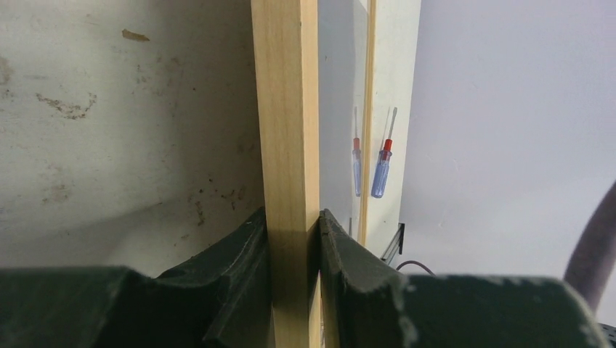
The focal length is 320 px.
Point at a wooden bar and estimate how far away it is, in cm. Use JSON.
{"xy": [285, 32], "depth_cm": 9.5}
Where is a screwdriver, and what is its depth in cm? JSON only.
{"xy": [381, 172], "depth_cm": 53.5}
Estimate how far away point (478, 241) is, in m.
0.788
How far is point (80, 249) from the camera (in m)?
0.126
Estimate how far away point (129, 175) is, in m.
0.141
